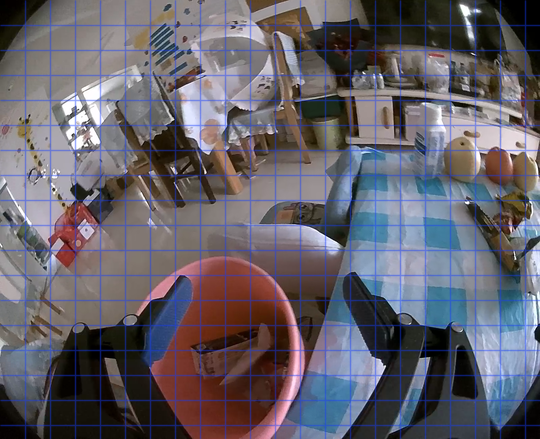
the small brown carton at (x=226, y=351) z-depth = 0.26 m.
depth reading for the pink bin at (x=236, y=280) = 0.23 m.
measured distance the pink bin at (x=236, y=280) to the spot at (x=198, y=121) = 1.03 m.
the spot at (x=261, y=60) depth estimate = 0.92 m.
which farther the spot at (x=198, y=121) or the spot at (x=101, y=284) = The spot at (x=101, y=284).
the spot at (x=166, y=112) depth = 0.84 m.
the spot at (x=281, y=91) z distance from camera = 1.04 m.
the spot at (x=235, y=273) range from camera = 0.22 m.
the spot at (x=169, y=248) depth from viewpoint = 1.17 m.
